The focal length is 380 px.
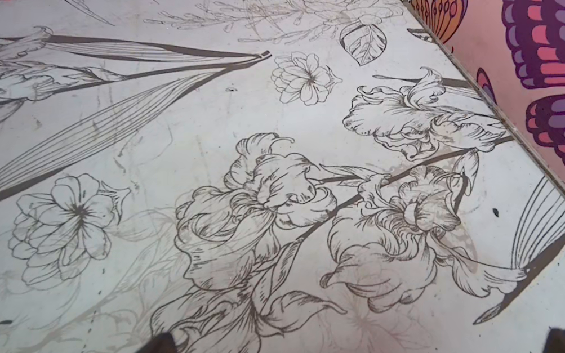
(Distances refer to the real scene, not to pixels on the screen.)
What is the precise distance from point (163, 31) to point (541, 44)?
0.327 meters

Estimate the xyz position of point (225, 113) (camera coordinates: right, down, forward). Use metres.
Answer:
(-0.039, -0.044, 0.287)

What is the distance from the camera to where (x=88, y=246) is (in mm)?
229

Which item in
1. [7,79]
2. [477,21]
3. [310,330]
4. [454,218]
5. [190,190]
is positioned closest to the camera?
[310,330]

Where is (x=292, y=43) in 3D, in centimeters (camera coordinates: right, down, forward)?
(1.0, -11.2, 33.9)

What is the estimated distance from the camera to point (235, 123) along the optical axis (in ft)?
0.923

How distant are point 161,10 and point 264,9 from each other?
92mm

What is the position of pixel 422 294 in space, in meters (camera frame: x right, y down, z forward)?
(0.076, 0.059, 0.198)

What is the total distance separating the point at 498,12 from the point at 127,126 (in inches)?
12.86

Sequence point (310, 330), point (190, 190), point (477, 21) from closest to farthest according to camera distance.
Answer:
point (310, 330), point (190, 190), point (477, 21)

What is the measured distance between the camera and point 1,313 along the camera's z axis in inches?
8.30

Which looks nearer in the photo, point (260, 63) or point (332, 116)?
point (332, 116)

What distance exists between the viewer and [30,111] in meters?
0.293

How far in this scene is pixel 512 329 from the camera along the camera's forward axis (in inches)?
7.23

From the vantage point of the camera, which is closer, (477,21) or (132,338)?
(132,338)

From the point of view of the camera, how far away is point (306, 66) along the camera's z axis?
0.319 meters

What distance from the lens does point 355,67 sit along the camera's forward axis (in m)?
0.316

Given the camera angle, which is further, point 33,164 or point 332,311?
point 33,164

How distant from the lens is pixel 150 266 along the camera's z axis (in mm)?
220

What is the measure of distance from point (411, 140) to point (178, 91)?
177 mm

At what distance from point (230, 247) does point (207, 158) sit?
6.4 centimetres

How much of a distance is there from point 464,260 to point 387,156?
83mm

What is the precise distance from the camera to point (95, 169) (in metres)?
0.261
